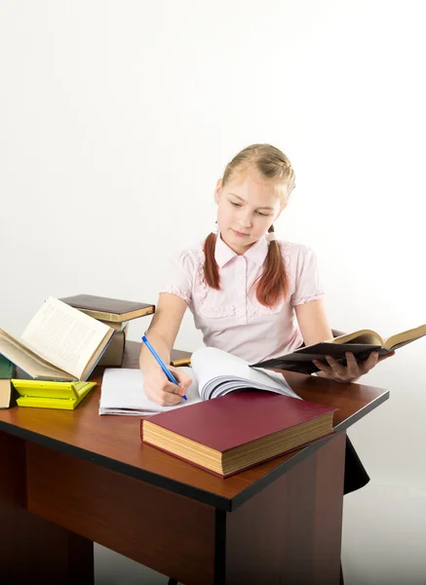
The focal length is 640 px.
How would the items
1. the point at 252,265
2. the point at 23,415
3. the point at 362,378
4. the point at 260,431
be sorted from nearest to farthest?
the point at 260,431 → the point at 23,415 → the point at 252,265 → the point at 362,378

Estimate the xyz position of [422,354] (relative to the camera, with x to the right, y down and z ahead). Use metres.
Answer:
(1.03, 0.30, 3.15)

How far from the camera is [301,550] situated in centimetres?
129

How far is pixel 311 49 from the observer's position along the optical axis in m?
3.15

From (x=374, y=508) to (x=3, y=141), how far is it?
2821 mm

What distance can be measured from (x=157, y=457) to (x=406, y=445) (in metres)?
1.99

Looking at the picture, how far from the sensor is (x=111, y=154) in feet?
11.6

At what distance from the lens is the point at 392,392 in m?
3.03

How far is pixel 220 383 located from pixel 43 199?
2.69m

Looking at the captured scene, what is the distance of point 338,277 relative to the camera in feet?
10.5

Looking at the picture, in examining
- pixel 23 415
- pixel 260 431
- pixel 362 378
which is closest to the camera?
pixel 260 431

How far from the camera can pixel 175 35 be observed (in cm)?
337

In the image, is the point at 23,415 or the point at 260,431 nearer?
the point at 260,431

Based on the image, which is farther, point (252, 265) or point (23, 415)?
point (252, 265)

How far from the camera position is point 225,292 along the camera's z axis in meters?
1.85

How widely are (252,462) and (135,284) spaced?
2.56m

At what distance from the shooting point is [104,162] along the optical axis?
3.53m

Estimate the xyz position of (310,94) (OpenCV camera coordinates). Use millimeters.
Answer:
(482, -981, 3172)

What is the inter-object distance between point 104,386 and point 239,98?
2.29m

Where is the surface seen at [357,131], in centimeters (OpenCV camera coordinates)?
(70, -79, 312)

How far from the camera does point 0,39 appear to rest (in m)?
3.69

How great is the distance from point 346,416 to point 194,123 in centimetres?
242

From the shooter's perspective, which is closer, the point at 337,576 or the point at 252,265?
the point at 337,576
